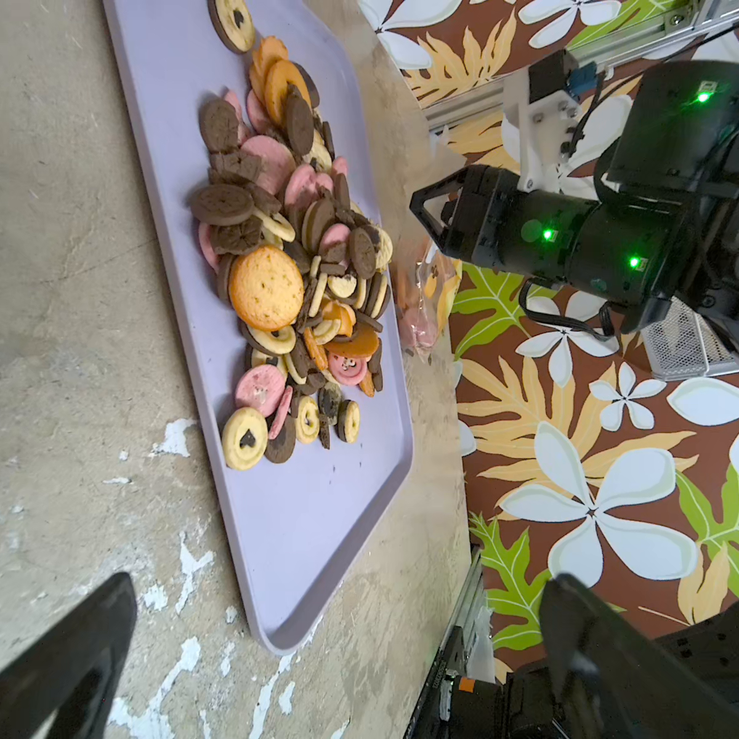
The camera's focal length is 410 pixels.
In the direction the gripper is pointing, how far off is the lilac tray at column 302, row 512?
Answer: Around 138 mm to go.
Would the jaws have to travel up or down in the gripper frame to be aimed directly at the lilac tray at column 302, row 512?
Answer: Move down.
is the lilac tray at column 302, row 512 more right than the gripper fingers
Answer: nope
